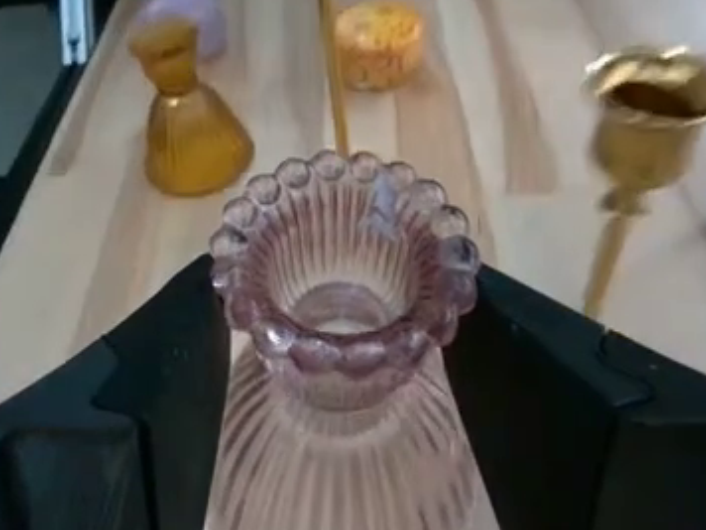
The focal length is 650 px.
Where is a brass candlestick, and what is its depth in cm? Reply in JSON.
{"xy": [659, 90], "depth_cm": 16.1}
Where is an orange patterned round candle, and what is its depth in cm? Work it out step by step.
Location: (377, 24)
Endpoints: (379, 2), (379, 90)
Size in pixels = 90 - 2 = 88 px
Real size ≈ 5.8 cm
Distance from the camera = focal length * real size / size in pixels = 650 * 5.8 / 88 = 42.8 cm
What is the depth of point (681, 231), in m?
0.313
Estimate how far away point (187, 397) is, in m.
0.074
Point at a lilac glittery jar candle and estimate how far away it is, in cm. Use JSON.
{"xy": [189, 0], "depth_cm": 47.0}
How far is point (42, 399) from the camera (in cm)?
6.1
